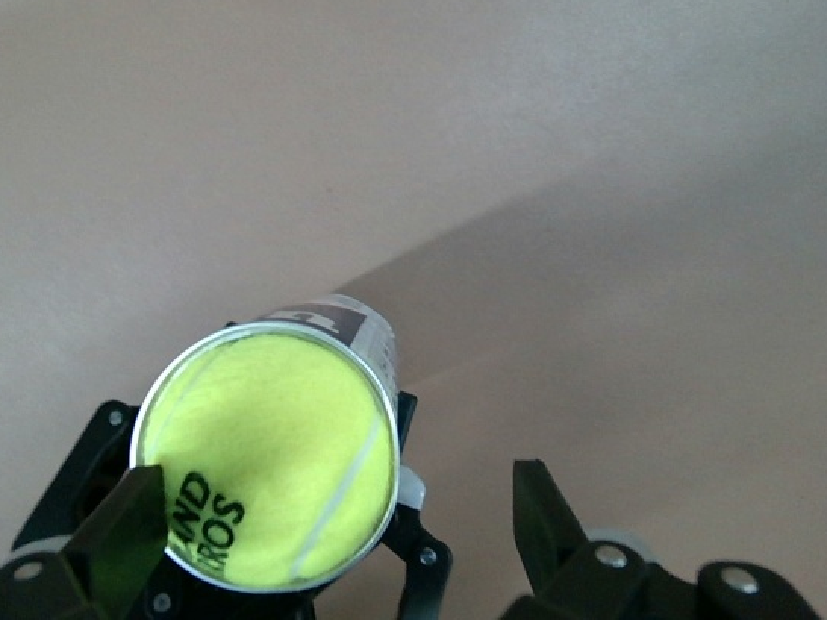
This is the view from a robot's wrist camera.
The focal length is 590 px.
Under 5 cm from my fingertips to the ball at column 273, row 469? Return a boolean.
True

